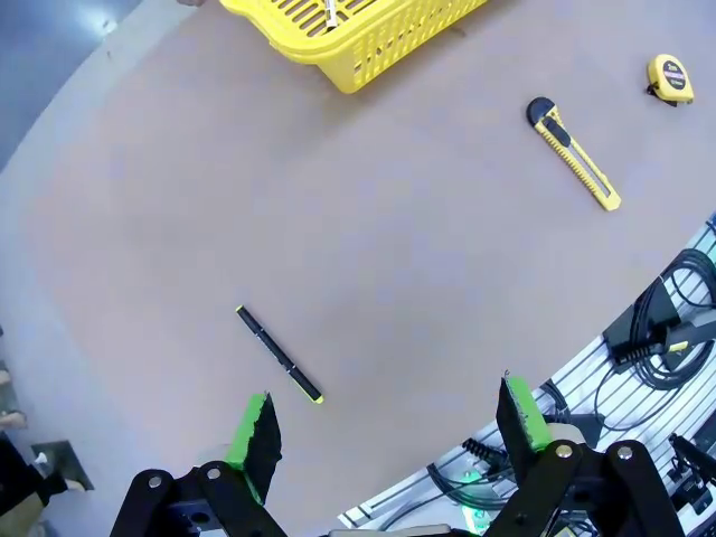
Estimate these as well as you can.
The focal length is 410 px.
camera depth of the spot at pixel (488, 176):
389 millimetres.
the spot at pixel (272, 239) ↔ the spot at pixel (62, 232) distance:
305 millimetres.
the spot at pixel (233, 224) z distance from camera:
414 millimetres.
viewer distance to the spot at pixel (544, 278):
394 millimetres.
